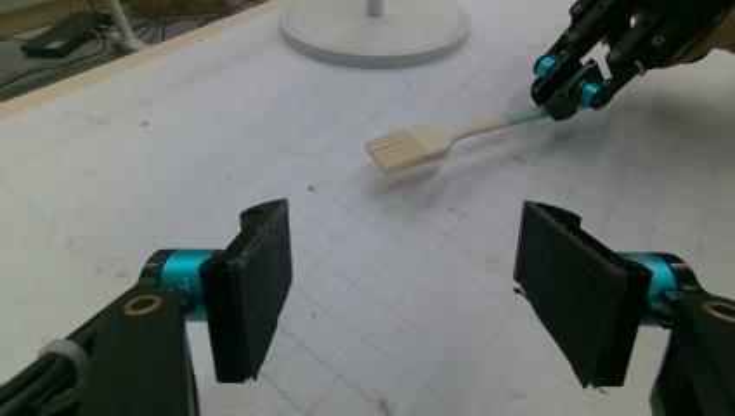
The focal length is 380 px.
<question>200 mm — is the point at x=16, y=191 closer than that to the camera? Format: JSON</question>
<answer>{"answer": false}</answer>
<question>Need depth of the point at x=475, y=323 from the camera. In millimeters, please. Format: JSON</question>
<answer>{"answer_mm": 181}</answer>
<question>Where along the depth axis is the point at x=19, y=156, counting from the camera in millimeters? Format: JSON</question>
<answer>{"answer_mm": 262}</answer>
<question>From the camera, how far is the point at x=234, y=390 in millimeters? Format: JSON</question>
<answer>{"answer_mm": 159}</answer>
